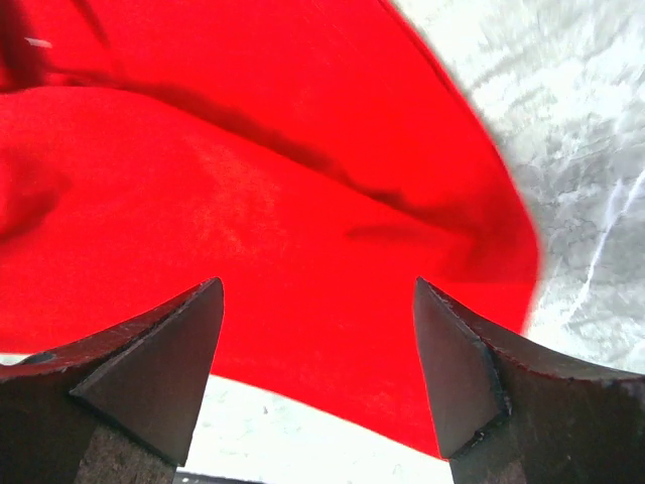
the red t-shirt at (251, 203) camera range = 19.2 cm
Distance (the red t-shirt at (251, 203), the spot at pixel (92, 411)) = 13.2 cm
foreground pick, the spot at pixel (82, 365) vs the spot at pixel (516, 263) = the spot at pixel (82, 365)
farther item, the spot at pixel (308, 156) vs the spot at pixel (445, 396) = the spot at pixel (308, 156)
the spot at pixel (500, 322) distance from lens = 17.2 cm
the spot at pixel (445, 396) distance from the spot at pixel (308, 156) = 11.2 cm
